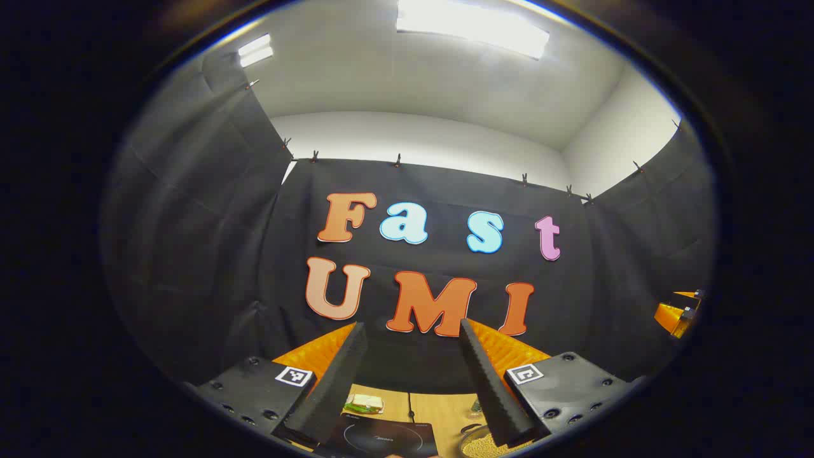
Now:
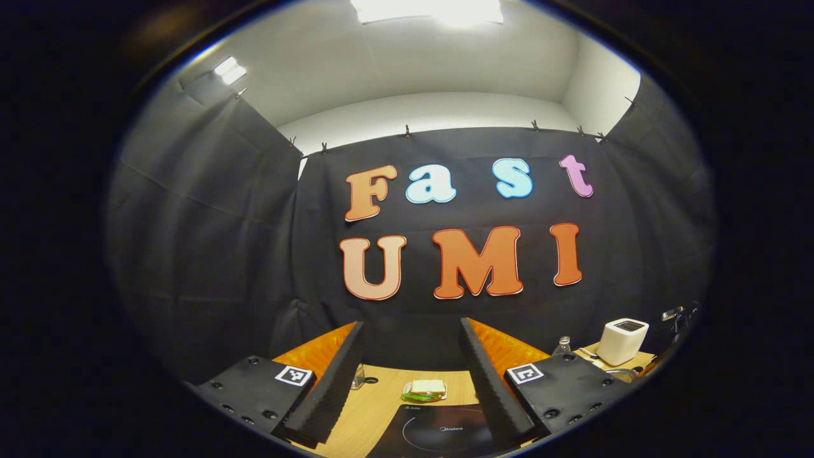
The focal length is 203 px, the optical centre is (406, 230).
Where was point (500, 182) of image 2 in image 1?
[471, 234]
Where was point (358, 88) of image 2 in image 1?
[368, 96]
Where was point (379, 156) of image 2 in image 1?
[364, 181]
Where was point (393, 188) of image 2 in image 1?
[369, 218]
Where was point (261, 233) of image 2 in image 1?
[236, 234]
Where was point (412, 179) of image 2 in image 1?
[389, 214]
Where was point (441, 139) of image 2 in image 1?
[428, 177]
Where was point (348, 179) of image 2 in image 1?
[329, 197]
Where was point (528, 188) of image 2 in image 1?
[496, 245]
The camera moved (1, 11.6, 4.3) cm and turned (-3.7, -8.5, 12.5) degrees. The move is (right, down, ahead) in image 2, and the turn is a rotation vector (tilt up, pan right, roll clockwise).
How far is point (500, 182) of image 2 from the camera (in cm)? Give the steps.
Same point in image 1: (471, 234)
Lens distortion: too large to triangulate
Depth by eye ≈ 77.2 cm
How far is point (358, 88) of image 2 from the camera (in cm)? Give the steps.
Same point in image 1: (368, 96)
Lens distortion: too large to triangulate
Depth by eye ≈ 179.7 cm
